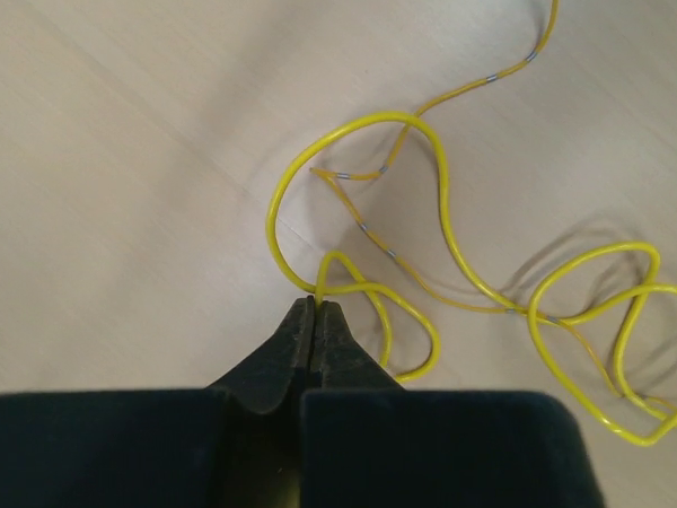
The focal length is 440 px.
**What depth would a depth sensor at the camera report for the point at 159,312 (inches)?**
~7.1 inches

**how far away is the point at 430,335 from the camera in this shot
(in inches)**
~6.6 inches

**Which is the closer of the two, the point at 152,362 or the point at 110,85?**
the point at 110,85

**How far away does the point at 406,177 sit from the point where this was shot (inches)?**
~6.0 inches

**What is the distance between the camera and the point at 8,95 (inches)?**
~6.4 inches

**What is the depth value of the point at 571,127 (inches)?**
~5.6 inches

